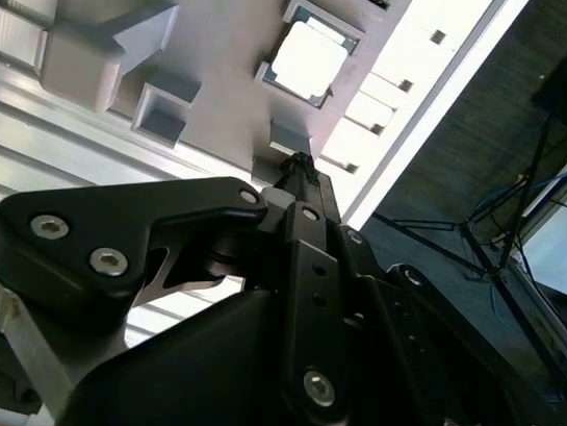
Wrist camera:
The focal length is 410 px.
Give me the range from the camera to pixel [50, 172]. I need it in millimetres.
about 355 millimetres
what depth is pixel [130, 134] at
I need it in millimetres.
about 338 millimetres
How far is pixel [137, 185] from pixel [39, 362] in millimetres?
about 42 millimetres
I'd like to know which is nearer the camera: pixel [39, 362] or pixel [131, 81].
pixel [39, 362]
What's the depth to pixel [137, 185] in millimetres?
about 95 millimetres
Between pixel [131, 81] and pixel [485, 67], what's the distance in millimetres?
about 1077 millimetres
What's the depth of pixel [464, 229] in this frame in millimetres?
about 1228 millimetres
